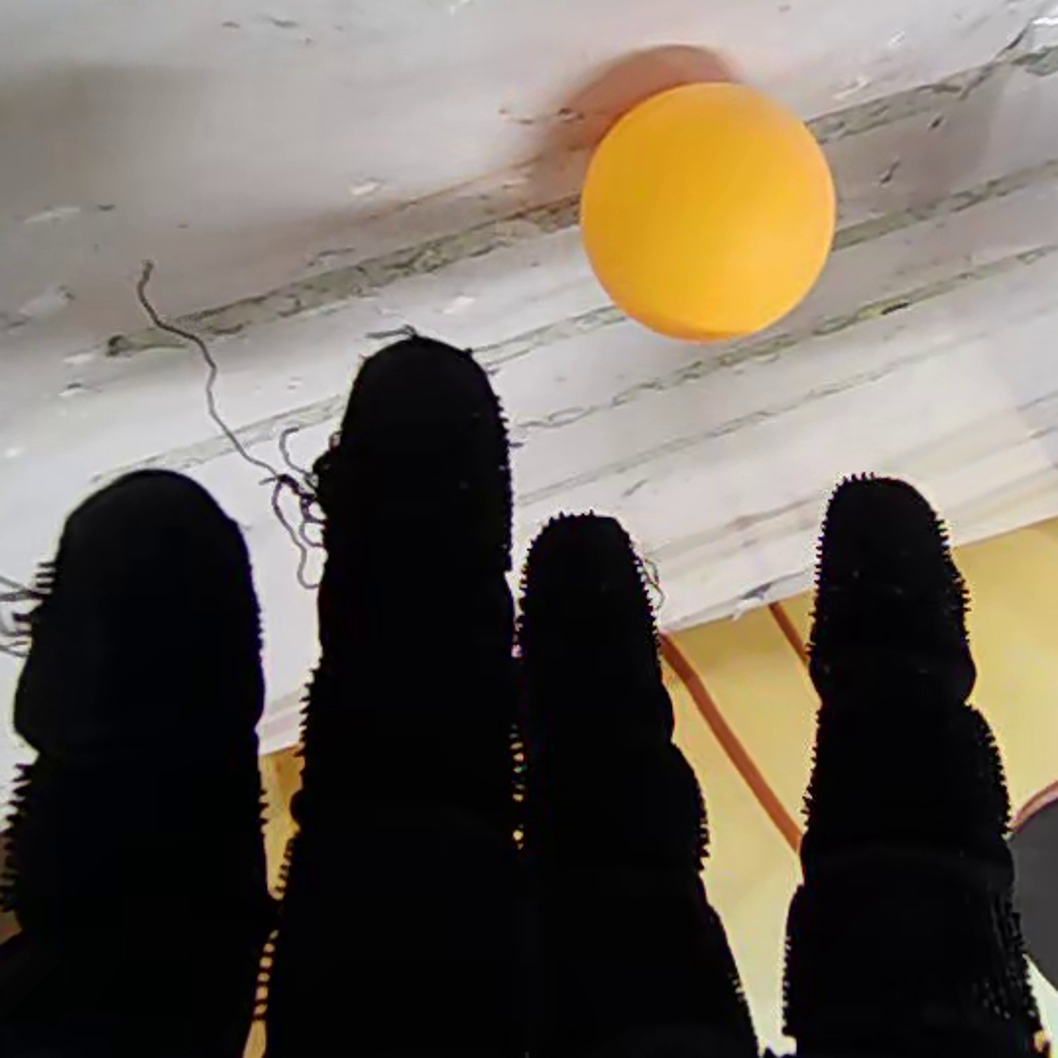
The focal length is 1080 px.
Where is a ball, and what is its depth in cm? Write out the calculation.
Location: (710, 209)
Edges: (708, 83), (708, 341)
Size in pixels = 341 - 83 = 258 px
Real size ≈ 3.8 cm
Depth = focal length × real size / size in pixels = 1080 × 3.8 / 258 = 15.9 cm
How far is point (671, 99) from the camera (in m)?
0.162
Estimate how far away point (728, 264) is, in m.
0.156
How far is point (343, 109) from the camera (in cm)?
14.6
